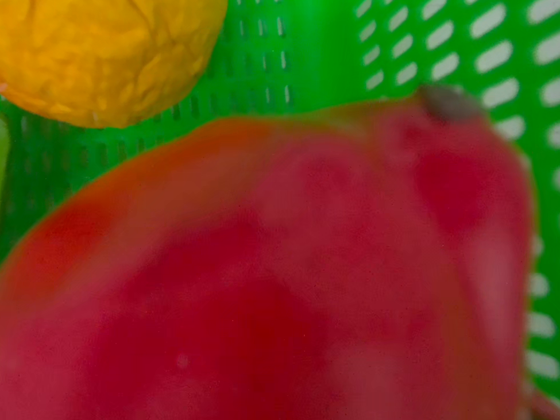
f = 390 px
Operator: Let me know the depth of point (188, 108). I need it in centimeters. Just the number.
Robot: 12.9
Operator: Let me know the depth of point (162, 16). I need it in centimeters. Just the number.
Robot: 7.9
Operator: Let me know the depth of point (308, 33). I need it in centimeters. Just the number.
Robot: 13.7
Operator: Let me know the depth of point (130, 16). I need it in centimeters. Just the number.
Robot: 7.4
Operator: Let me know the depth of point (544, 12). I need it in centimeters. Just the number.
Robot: 8.0
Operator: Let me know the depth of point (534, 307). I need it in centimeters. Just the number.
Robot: 8.7
